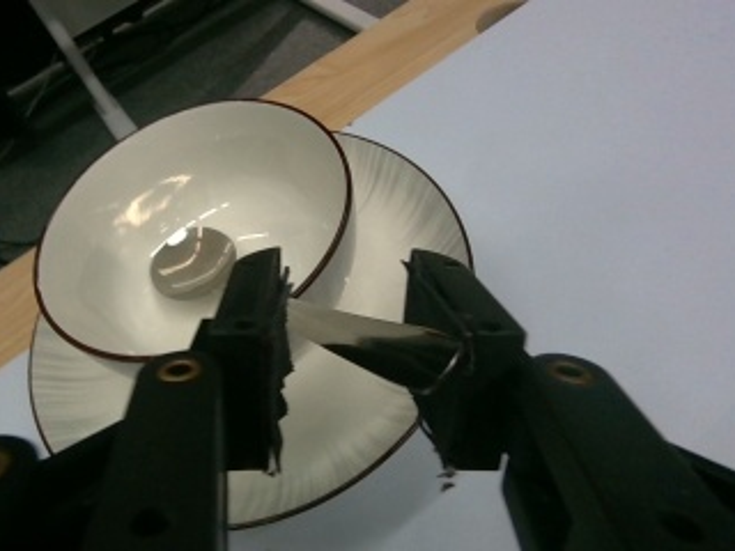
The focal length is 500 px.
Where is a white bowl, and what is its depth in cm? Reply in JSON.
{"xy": [233, 168], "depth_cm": 21.0}
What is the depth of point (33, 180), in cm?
149.6
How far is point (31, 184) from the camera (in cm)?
148.6
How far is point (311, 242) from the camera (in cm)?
20.6
